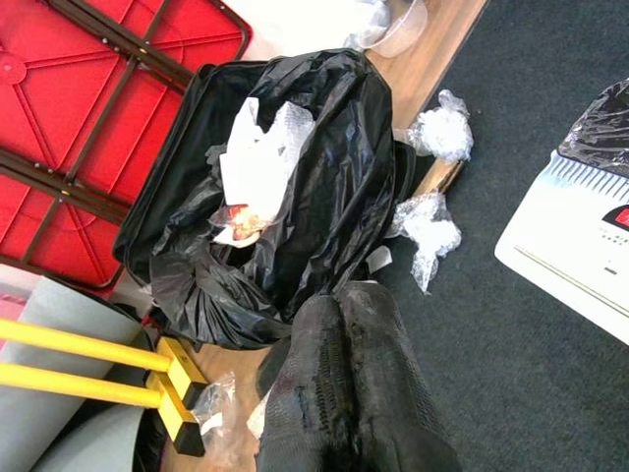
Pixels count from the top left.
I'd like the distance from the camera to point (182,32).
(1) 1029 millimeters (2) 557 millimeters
(1) 1029 millimeters
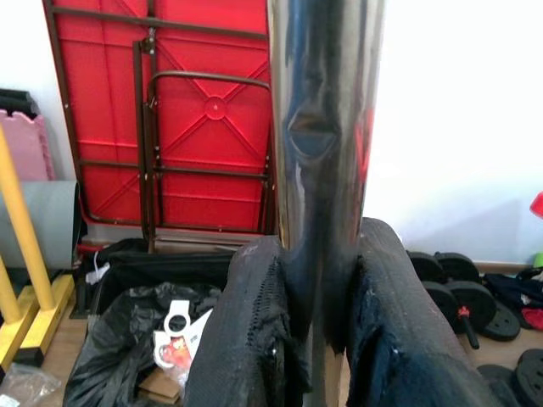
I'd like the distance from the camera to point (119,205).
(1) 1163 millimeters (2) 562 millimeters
(1) 1163 millimeters
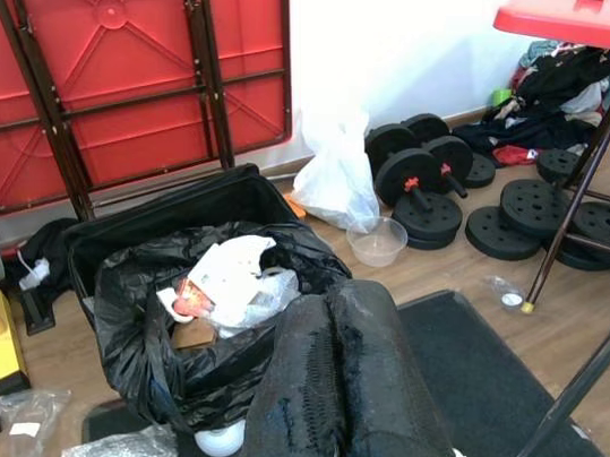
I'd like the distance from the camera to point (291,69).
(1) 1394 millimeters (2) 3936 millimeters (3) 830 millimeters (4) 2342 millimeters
(1) 1394 millimeters
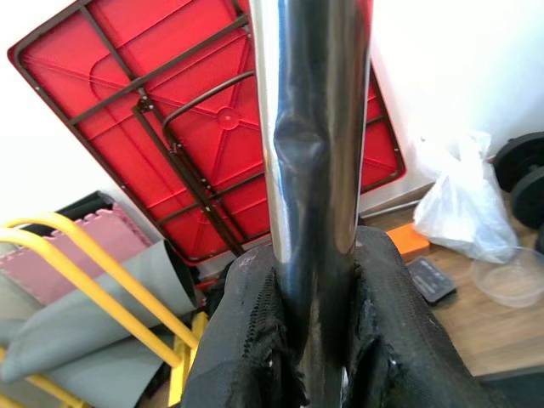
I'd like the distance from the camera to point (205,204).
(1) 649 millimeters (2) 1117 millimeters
(2) 1117 millimeters
